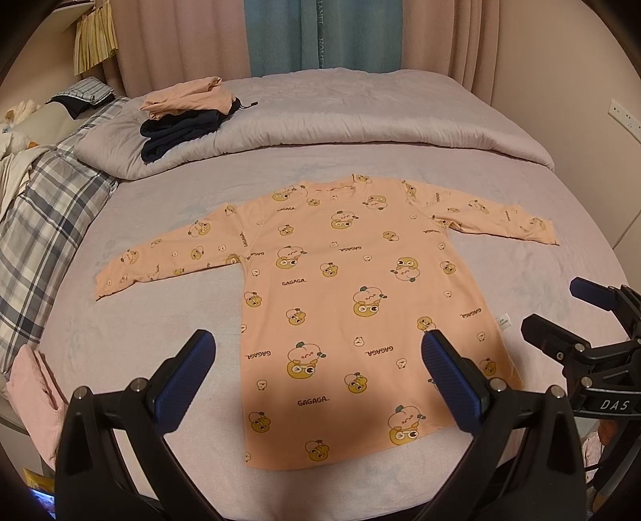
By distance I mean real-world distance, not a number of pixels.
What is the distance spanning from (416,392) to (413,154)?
47.8cm

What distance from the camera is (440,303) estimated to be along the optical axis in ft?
0.811

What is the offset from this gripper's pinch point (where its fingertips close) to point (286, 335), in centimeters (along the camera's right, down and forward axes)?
(-3.1, 3.7, 11.0)

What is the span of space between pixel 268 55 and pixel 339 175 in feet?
2.127

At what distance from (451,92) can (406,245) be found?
815 mm

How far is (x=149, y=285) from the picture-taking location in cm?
29.6

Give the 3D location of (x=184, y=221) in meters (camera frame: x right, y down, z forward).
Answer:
(-0.220, -0.069, 0.367)

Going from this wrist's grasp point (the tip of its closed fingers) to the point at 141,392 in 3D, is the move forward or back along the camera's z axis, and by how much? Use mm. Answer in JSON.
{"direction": "back", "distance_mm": 70}

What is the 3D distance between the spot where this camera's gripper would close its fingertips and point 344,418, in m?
0.112

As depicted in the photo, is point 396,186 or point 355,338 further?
point 396,186

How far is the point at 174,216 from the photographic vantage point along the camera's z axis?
0.374m

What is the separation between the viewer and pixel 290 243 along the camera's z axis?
0.320 meters

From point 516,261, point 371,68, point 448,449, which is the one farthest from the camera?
point 371,68

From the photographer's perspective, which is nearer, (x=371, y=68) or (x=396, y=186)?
(x=396, y=186)

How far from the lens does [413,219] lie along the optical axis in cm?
34.8

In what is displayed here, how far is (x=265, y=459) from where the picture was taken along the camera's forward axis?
15.8 centimetres

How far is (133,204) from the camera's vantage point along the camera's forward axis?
39.6 cm

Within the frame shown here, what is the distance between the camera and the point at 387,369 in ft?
0.681

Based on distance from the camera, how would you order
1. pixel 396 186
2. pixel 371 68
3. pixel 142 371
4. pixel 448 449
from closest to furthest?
pixel 448 449 → pixel 142 371 → pixel 396 186 → pixel 371 68

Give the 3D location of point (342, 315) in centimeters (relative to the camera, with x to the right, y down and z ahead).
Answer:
(2.6, 5.4, 25.1)

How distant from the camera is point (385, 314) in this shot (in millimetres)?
247

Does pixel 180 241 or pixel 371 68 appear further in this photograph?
pixel 371 68

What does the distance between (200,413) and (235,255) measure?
20.4cm

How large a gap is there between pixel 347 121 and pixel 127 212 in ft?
1.638

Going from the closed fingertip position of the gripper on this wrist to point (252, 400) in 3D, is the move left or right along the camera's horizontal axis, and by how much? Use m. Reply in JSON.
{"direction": "left", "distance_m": 0.058}

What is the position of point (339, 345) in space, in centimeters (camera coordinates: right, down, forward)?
(2.2, 7.9, 22.9)

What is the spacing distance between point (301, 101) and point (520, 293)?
618mm
